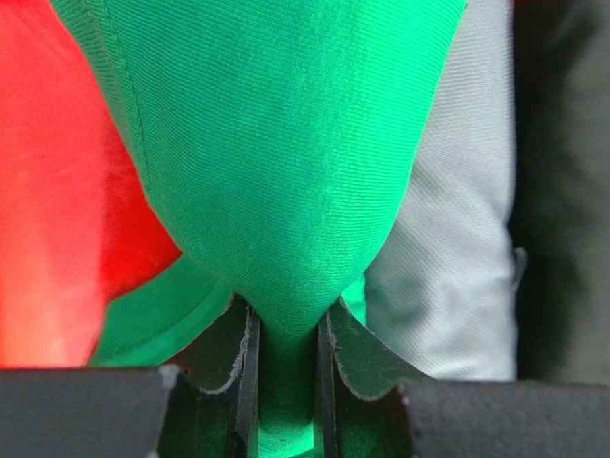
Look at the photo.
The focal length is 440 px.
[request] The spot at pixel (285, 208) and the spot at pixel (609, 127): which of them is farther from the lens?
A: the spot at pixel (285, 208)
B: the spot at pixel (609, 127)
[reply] B
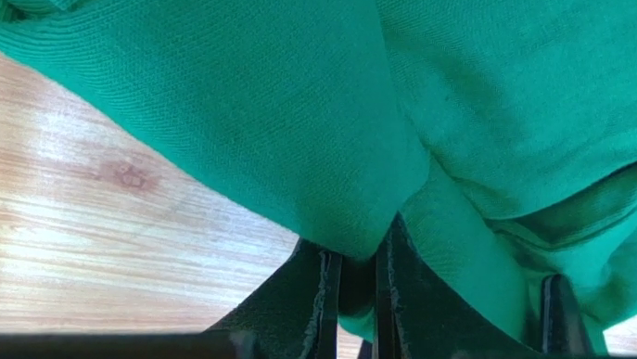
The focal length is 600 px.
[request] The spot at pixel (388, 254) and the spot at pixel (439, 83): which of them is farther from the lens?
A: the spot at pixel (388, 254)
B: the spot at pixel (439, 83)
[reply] B
